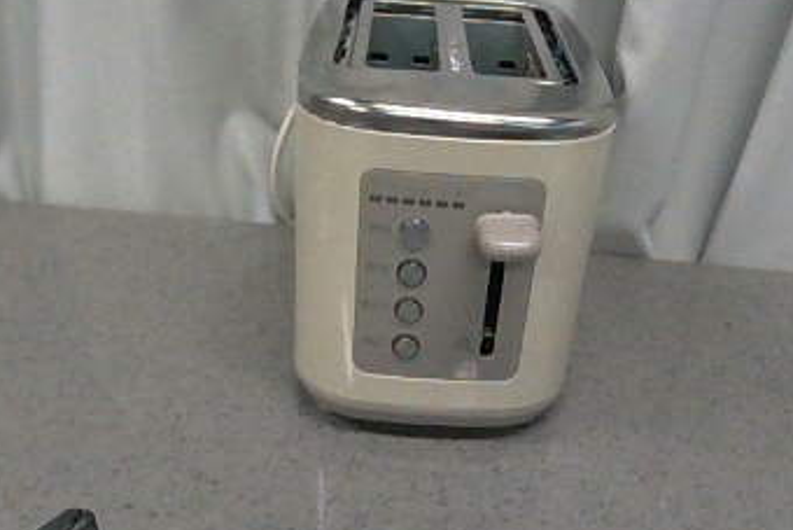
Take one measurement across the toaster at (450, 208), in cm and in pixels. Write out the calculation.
Real size ≈ 14.6 cm
Edges: (292, 195), (594, 221)
Apparent size = √((594 − 292)² + (221 − 195)²) = 303 px
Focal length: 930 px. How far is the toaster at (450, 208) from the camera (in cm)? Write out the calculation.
Distance = focal length × real size ÷ apparent size = 930 × 14.6 ÷ 303 = 44.8 cm
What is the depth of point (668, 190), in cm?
67.6
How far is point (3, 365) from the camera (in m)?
0.55
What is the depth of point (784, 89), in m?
0.62
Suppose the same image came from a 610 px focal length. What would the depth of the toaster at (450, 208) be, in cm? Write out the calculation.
Distance = focal length × real size ÷ apparent size = 610 × 14.6 ÷ 303 = 29.4 cm
